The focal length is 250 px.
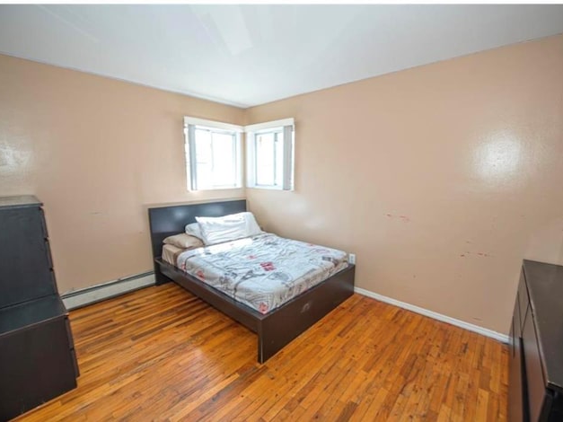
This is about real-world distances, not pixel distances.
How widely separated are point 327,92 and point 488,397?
3024 mm

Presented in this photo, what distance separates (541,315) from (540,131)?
146 cm

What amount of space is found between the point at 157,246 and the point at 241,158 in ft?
5.94

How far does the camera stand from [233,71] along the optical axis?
2514 mm

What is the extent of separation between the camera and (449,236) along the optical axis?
91.8 inches

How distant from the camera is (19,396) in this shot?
4.79 feet

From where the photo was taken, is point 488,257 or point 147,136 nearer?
point 488,257

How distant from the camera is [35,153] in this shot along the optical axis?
7.56 ft

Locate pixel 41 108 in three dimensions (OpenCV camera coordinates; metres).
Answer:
(-2.17, -0.93, 2.30)

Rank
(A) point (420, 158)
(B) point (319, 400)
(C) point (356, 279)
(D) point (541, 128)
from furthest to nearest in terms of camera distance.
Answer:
(C) point (356, 279), (A) point (420, 158), (D) point (541, 128), (B) point (319, 400)

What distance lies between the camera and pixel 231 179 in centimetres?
405

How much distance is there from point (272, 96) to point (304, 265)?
2.26 m

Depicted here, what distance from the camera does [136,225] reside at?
9.85 ft

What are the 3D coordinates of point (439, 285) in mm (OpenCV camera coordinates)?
(1517, 719, 2423)

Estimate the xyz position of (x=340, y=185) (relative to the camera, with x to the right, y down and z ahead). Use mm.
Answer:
(704, -304, 2999)

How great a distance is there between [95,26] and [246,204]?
2.77 m

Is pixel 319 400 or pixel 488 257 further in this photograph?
pixel 488 257

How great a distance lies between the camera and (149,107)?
2966 millimetres

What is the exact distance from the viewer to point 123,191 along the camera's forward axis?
2.86 metres

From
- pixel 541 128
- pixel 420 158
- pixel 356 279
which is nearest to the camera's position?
pixel 541 128

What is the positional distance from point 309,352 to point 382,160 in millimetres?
1966

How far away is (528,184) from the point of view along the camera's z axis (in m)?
1.95

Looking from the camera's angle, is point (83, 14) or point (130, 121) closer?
point (83, 14)
